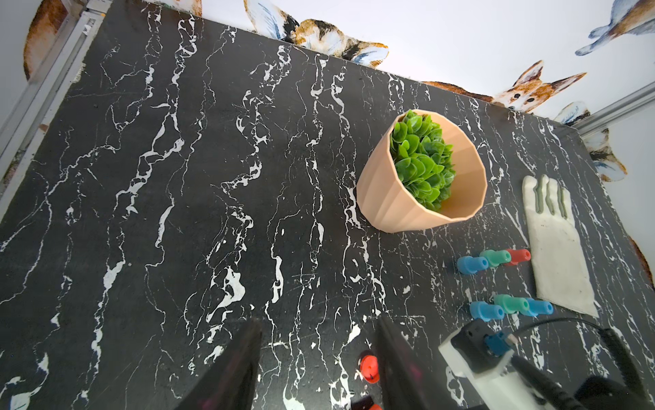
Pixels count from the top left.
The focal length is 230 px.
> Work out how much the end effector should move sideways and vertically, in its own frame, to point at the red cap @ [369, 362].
60 mm right, 204 mm down
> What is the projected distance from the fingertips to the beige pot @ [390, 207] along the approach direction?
175 mm
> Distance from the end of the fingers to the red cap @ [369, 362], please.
236 mm
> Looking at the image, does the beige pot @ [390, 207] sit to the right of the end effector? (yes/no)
yes
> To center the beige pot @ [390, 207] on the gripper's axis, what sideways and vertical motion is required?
82 mm right, 41 mm down
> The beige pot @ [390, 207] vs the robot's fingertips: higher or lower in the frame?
higher
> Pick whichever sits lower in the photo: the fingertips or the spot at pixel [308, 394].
the spot at pixel [308, 394]
